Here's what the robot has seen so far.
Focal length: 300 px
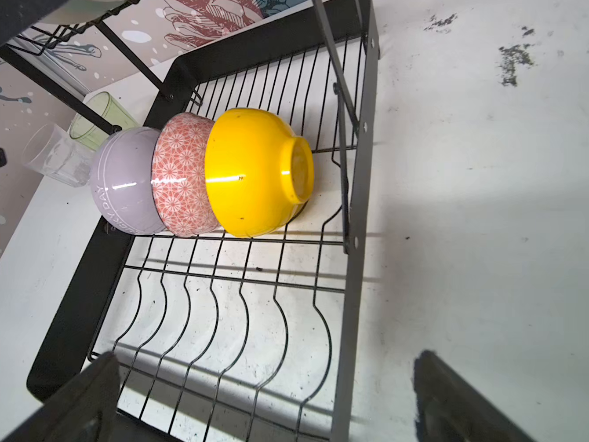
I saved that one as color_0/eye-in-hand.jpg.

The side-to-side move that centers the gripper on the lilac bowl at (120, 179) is 138 mm to the left.
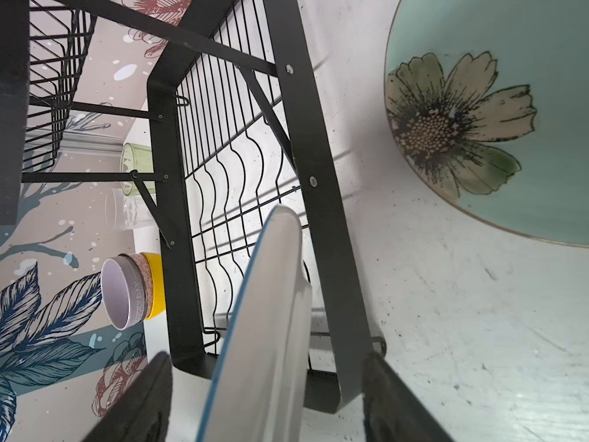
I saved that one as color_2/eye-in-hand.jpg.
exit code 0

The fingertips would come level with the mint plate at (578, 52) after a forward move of 110 mm.
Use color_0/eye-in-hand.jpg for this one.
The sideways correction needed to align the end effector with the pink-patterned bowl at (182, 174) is 68 mm to the left.
